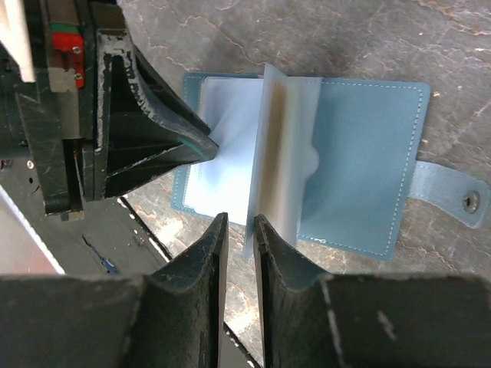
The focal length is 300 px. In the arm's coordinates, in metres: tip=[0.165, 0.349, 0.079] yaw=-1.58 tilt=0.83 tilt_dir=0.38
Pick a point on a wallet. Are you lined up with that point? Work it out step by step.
Wallet: at (316, 156)
Going straight down, the gripper lands at: (264, 205)
Offset right in the picture ≈ 0.028 m
Offset up in the picture ≈ 0.029 m
Picture right, in the arm's axes = (cos(yaw), sin(yaw)) = (cos(-1.58), sin(-1.58)) = (-0.009, -1.000)
Picture up, in the arm's axes = (-sin(yaw), cos(yaw)) = (1.000, -0.009)
Move = offset right × picture right + offset up × picture up = 0.028 × (-0.009, -1.000) + 0.029 × (1.000, -0.009) = (0.029, -0.028) m
New position = tip + move = (0.165, 0.349) + (0.029, -0.028) = (0.194, 0.321) m
Distance to move = √(0.029² + (-0.028)²) = 0.040 m
Lined up (within 0.02 m)? 0.040 ≥ 0.02, so no
